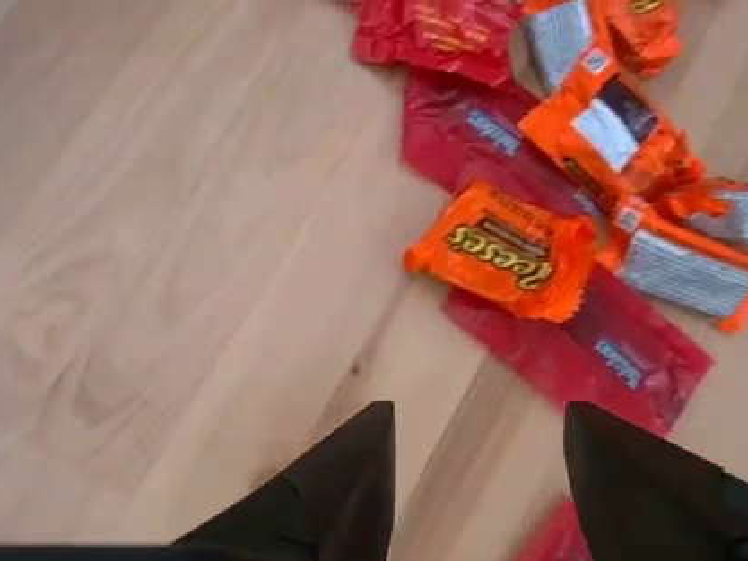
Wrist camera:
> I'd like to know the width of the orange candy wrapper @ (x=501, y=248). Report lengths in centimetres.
About 6.3 centimetres.
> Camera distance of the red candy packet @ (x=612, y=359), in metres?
About 0.248 metres.
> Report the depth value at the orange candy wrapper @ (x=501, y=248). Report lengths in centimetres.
About 23.7 centimetres.
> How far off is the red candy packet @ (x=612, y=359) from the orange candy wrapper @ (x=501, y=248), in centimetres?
About 6.8 centimetres.
